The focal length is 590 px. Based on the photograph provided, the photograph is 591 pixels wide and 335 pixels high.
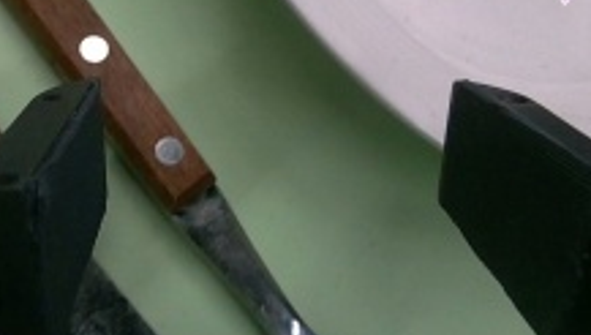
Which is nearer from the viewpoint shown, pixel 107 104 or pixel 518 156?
pixel 518 156

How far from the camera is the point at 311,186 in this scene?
0.149m

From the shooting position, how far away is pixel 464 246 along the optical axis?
166 millimetres

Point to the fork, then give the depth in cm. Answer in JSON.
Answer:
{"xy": [50, 9], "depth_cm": 11.8}

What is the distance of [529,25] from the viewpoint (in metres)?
0.204

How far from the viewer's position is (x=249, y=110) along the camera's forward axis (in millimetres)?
147

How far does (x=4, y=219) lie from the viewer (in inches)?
2.46

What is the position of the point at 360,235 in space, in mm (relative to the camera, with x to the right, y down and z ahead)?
(16, 16, 152)

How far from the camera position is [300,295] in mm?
139

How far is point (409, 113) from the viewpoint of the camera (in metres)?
0.116

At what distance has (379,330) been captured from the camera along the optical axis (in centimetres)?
14.6

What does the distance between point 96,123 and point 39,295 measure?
1.18 inches

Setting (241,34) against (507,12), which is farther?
(507,12)

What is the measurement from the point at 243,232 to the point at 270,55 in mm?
50

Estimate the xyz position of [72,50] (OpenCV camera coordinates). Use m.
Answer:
(-0.047, -0.025, 0.118)

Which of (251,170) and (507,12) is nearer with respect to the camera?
(251,170)

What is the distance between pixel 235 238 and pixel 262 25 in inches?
2.38

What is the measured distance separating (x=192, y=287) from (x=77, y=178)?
0.055 m
